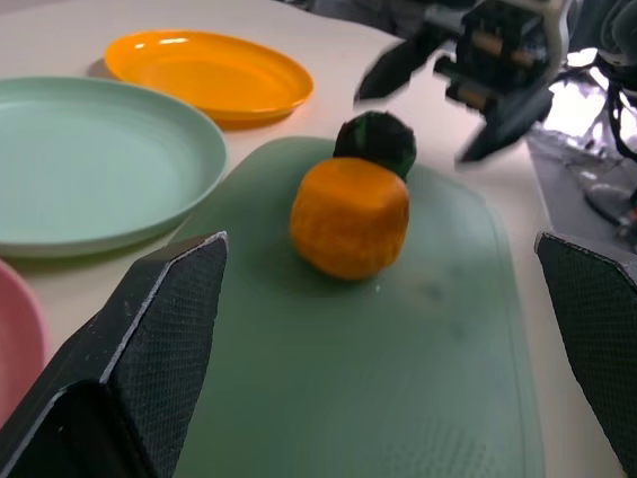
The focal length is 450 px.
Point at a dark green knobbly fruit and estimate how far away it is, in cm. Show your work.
Pixel: (375, 140)
Endpoints: (340, 128), (416, 153)
Apparent span = sqrt((416 - 340)^2 + (153 - 128)^2) = 80 px
Actual span: about 5.8 cm
Distance = focal length * actual span / apparent span = 450 * 5.8 / 80 = 32.6 cm
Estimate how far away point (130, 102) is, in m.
0.348
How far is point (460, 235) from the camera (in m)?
0.329
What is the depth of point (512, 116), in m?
0.223
